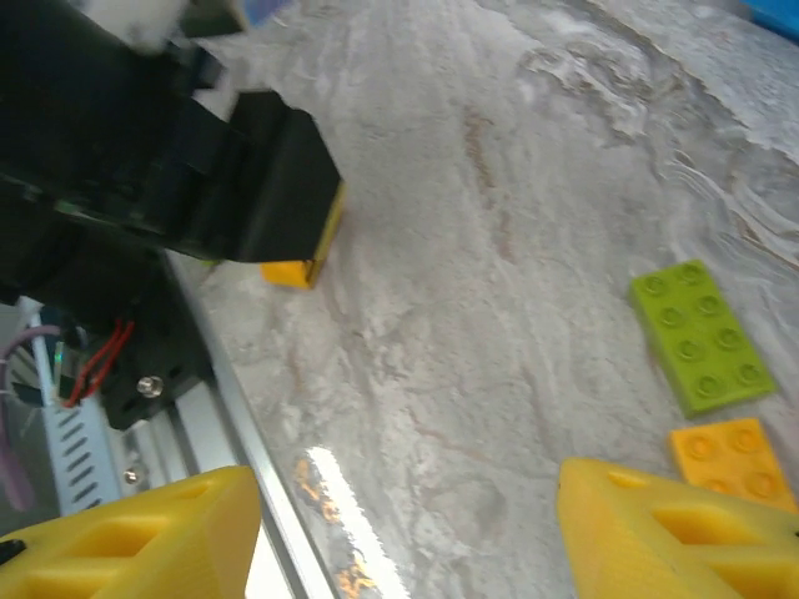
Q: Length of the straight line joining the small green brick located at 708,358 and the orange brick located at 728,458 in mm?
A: around 40 millimetres
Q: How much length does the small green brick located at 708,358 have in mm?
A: around 63 millimetres
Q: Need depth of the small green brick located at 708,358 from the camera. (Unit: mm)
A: around 200 millimetres
